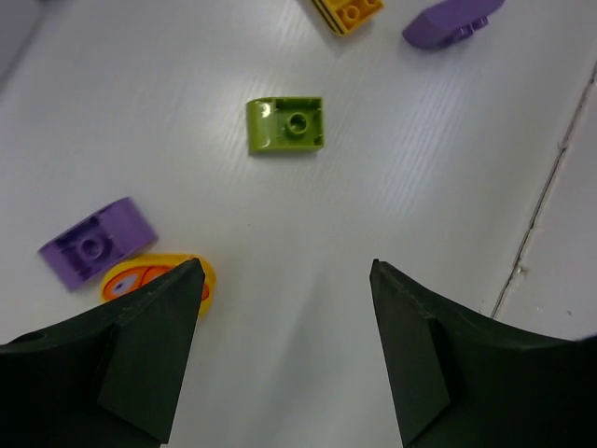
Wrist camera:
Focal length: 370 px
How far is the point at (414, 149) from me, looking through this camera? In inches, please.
Approximately 10.3 in

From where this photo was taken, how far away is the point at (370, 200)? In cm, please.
Approximately 26.0 cm

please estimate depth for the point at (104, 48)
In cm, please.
Approximately 22.6 cm

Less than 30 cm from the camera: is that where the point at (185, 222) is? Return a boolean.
True

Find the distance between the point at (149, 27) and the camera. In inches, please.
Approximately 9.0 in

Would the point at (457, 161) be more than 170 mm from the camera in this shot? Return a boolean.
True

